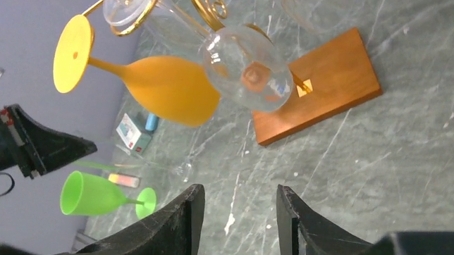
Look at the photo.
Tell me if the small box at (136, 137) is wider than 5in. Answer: No
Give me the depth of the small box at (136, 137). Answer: The small box at (136, 137) sits about 29.0in away.
